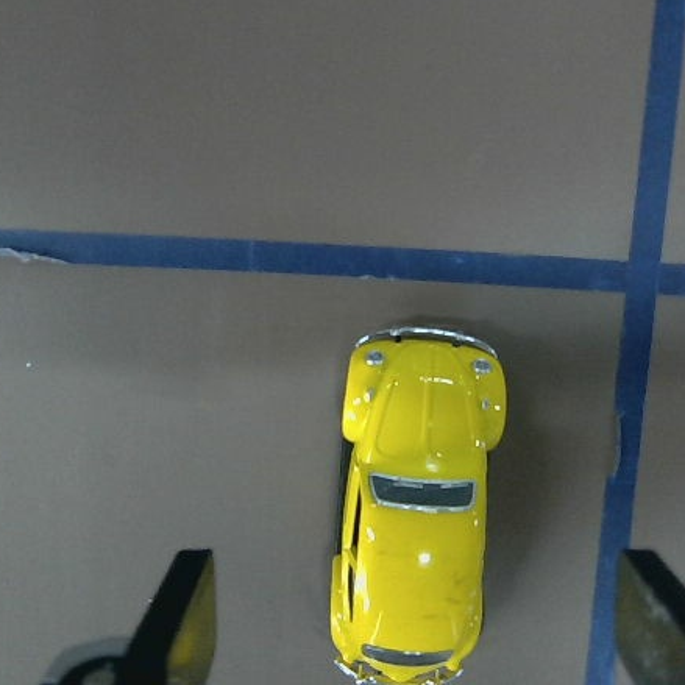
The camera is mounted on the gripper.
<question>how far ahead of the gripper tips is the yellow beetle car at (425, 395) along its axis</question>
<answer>About 0.047 m.</answer>
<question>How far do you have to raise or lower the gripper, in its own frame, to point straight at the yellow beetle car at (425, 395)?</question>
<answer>0.029 m up.</answer>
